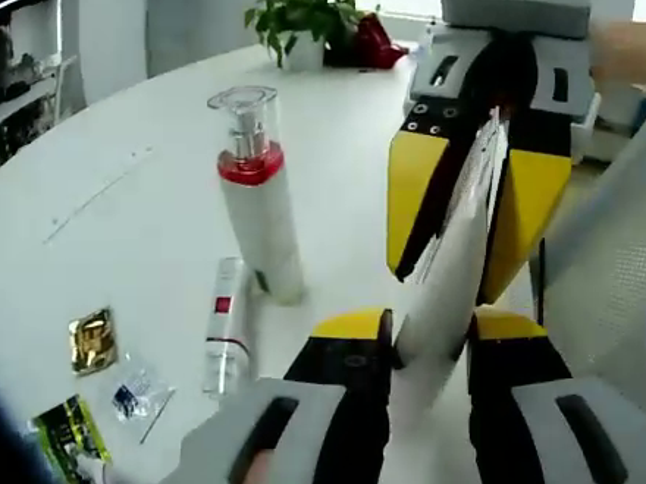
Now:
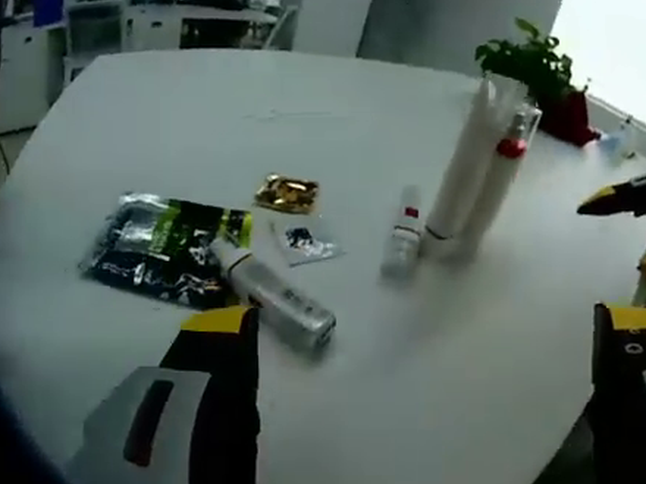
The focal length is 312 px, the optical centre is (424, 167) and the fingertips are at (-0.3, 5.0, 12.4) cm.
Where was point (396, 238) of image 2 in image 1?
[211, 357]
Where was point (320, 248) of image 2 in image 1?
[147, 405]
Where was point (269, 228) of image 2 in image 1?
[103, 400]
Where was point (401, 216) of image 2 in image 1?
[213, 315]
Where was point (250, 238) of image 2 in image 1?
[96, 428]
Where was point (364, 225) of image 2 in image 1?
[181, 337]
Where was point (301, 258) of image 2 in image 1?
[143, 427]
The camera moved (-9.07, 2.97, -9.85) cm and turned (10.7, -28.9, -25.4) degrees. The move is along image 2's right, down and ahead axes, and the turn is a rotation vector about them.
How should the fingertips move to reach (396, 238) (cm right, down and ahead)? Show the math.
In image 1: (211, 357)
Lens distortion: too large to triangulate
Depth: about 28.3 cm
Right of the camera: about -2.6 cm
Down from the camera: about 6.6 cm
Offset = (right, down, depth) - fingertips = (-2.6, 6.6, 28.3) - (-0.3, 5.0, 12.4) = (-2.3, 1.6, 15.9) cm
Between the fingers? no
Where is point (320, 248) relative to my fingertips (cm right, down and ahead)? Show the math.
In image 1: (147, 405)
Lens distortion: too large to triangulate
Depth: about 27.1 cm
Right of the camera: about -9.6 cm
Down from the camera: about 7.6 cm
Offset = (right, down, depth) - fingertips = (-9.6, 7.6, 27.1) - (-0.3, 5.0, 12.4) = (-9.3, 2.6, 14.7) cm
Between the fingers? no
